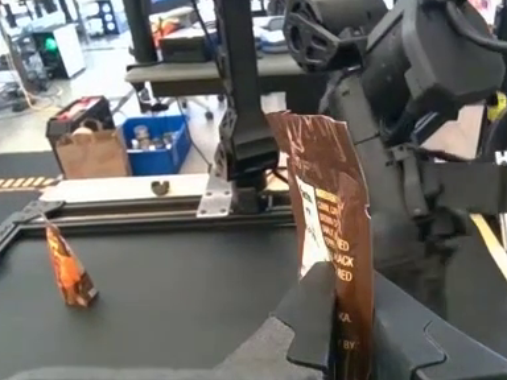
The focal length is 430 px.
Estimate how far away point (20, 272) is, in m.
0.60
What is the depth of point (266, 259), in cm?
60.3
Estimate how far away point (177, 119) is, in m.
2.90
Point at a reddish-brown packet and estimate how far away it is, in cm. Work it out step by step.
Location: (78, 290)
Opposite edges: (46, 222), (85, 306)
Apparent span = √((85 − 46)² + (306 − 222)²) = 93 px
Physical span ≈ 11.5 cm
Distance = focal length × physical span / apparent span = 430 × 11.5 / 93 = 53.2 cm
